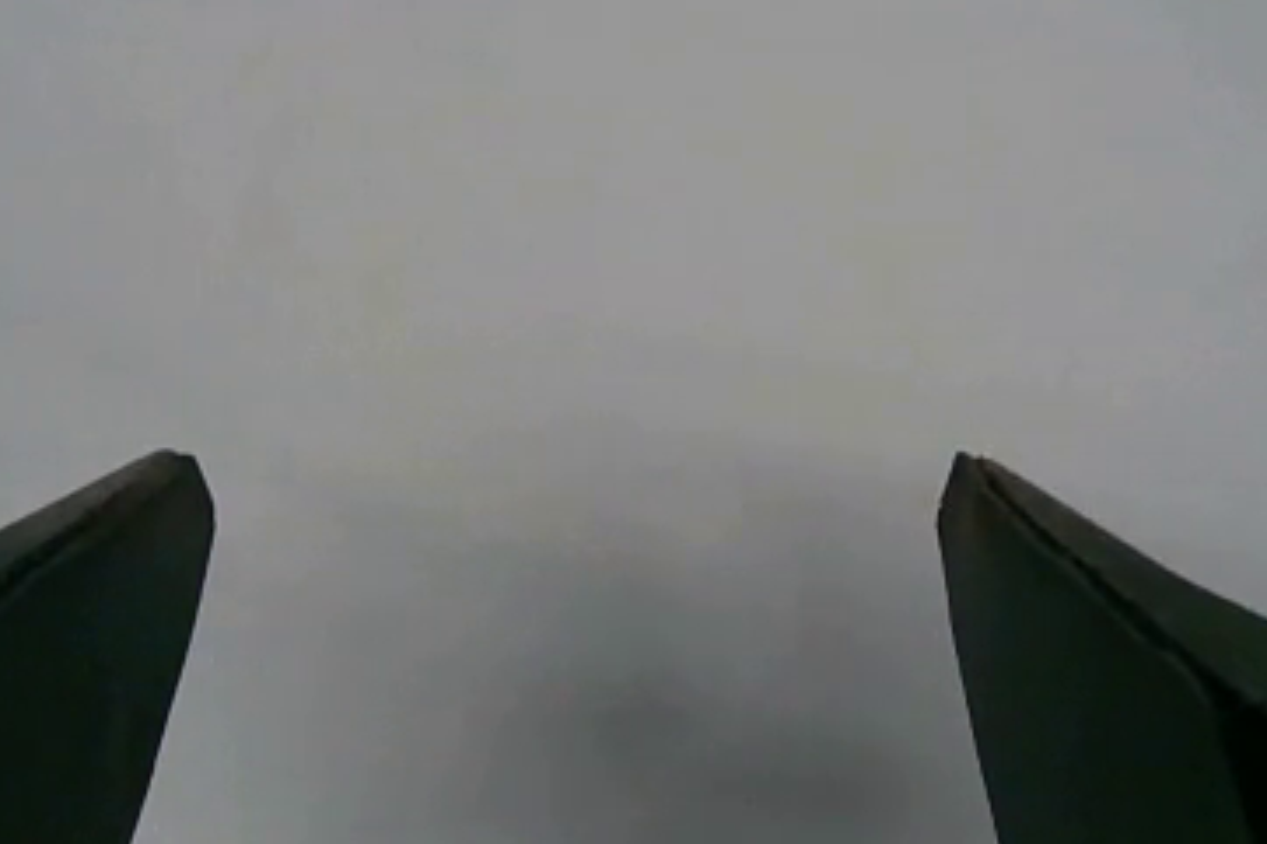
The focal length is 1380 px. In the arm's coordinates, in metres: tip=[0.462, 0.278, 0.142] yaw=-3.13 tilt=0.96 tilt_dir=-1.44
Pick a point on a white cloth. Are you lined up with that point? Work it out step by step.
White cloth: at (572, 82)
Going straight down, the gripper lands at: (702, 462)
Offset right in the image ≈ -0.027 m
Offset up in the image ≈ 0.076 m
Image right, in the arm's axes = (cos(yaw), sin(yaw)) = (cos(-3.13), sin(-3.13)) = (-1.000, -0.012)
Image up, in the arm's axes = (-sin(yaw), cos(yaw)) = (0.012, -1.000)
Move = offset right × image right + offset up × image up = -0.027 × (-1.000, -0.012) + 0.076 × (0.012, -1.000) = (0.028, -0.076) m
Goal = tip + move = (0.462, 0.278) + (0.028, -0.076) = (0.490, 0.202) m
Distance to move = √(0.028² + (-0.076)²) = 0.081 m
Lined up (within 0.02 m)? 0.081 ≥ 0.02, so no
